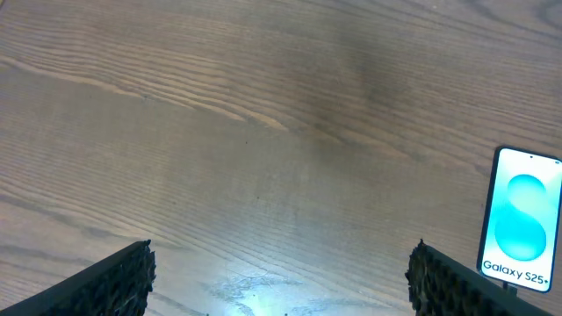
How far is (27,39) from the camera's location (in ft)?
1.473

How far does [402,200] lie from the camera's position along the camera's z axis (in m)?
0.354

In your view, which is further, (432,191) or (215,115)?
(215,115)

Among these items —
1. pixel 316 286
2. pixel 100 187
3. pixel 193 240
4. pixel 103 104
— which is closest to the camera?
pixel 316 286

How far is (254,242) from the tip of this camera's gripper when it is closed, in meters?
0.276

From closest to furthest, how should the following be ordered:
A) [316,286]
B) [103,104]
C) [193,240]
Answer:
[316,286] < [193,240] < [103,104]

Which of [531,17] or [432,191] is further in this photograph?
[531,17]

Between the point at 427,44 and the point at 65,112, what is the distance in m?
0.530

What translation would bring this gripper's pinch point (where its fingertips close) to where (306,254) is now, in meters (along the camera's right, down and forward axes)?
(0.030, 0.085, 0.256)

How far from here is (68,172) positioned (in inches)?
15.68

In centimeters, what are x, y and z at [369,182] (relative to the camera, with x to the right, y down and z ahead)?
(10.9, 3.0, 36.2)

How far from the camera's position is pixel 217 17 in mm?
428

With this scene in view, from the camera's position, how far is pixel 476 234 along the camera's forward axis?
1.113 feet

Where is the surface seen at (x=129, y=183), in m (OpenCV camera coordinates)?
(-0.210, 0.035, 0.388)

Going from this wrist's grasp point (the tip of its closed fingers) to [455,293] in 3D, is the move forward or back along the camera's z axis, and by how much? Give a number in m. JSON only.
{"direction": "back", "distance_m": 0.024}

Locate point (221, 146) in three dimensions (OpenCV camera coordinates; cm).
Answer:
(-8.3, -1.6, 38.8)

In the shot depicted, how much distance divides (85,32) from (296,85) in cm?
34.6

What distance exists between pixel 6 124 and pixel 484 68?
2.254 feet

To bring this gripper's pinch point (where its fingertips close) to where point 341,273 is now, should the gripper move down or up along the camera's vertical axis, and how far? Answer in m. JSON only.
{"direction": "down", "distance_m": 0.105}

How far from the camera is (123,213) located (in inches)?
14.98

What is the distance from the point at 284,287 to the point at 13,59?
0.537m

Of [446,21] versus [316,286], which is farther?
[446,21]

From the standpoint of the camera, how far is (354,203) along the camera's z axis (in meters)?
0.358

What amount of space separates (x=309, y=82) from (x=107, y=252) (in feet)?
1.159

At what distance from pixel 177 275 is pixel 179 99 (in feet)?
0.778

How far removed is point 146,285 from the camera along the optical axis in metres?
0.092

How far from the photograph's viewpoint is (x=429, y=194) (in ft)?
1.158
